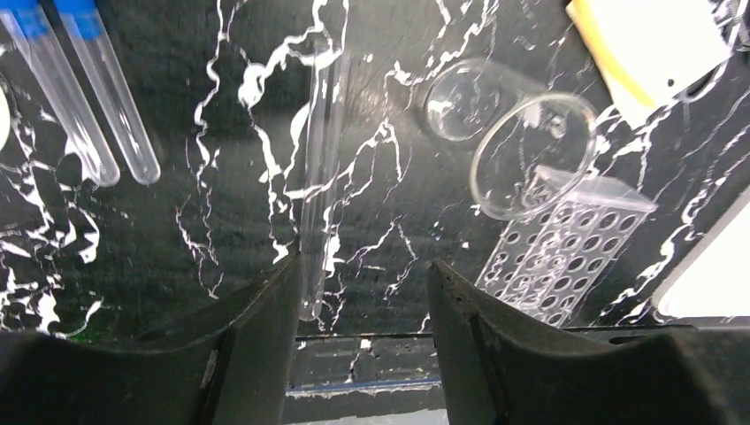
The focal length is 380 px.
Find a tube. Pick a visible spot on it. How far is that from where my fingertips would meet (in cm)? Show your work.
Where the fingertips would meet: pixel (362, 261), depth ~ 14.9 cm
Tube: pixel (128, 115), depth ~ 17.3 cm
Forward = object depth - fingertip depth = 17.3 - 14.9 = 2.4 cm
Right of the fingertips ~ -10.7 cm
Down from the fingertips ~ -6.4 cm
Distance = sqrt(forward**2 + right**2 + down**2) = sqrt(2.4**2 + (-10.7)**2 + (-6.4)**2) = 12.7 cm
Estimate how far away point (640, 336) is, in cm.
43.3
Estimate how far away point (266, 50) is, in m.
0.17
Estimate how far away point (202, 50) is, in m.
0.17
